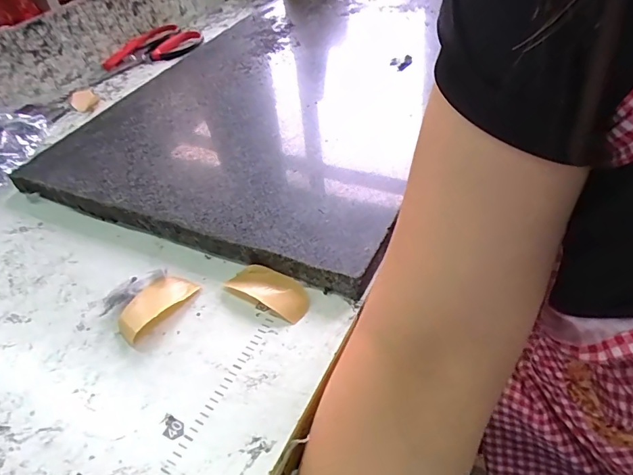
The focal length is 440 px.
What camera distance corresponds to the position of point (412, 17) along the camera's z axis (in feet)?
2.153

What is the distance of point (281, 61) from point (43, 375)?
18.26 inches

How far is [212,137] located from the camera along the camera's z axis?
457 mm

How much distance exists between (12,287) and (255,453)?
0.837 feet

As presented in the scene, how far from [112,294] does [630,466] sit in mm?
418

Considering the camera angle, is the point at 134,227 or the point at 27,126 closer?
the point at 134,227

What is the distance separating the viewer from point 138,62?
0.683m

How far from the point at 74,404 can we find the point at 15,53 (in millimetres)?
514

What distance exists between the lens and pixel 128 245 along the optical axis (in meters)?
0.382

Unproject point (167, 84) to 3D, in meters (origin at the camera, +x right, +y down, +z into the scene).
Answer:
(-0.193, -0.198, 0.566)

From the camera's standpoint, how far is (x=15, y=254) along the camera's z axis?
1.265 feet

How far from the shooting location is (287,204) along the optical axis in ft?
1.217

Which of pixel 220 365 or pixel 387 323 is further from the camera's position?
pixel 220 365

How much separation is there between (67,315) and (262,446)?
0.188 meters

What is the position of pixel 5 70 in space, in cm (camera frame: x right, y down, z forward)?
(-40.6, -21.7, 56.6)

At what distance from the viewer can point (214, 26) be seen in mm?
794

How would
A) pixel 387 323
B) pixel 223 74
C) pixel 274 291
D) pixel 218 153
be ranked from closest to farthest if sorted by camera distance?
pixel 387 323
pixel 274 291
pixel 218 153
pixel 223 74

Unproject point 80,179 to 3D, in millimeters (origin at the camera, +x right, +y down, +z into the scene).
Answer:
(-230, -56, 424)

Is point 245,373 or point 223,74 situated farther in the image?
point 223,74

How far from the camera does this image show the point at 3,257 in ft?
1.263

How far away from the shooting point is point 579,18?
19.3 centimetres

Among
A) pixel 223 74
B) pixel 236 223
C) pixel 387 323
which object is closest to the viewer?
pixel 387 323

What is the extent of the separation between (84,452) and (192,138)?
1.016 ft
